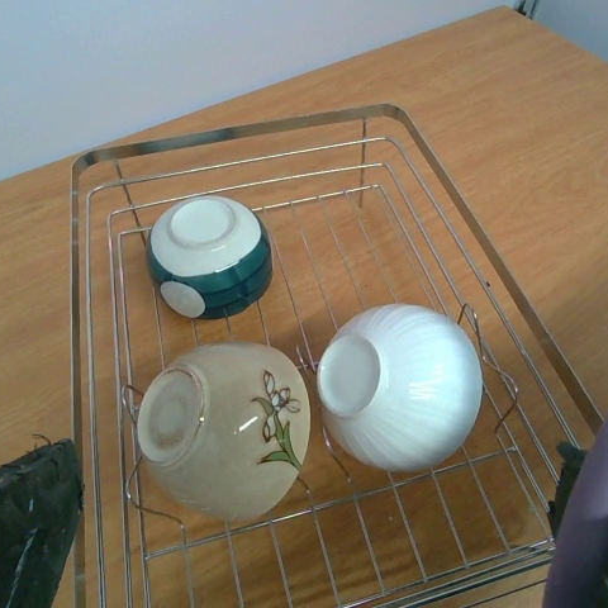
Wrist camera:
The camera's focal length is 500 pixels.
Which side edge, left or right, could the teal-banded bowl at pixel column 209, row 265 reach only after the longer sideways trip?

Right.

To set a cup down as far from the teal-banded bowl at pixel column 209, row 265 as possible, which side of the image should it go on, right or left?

Right.

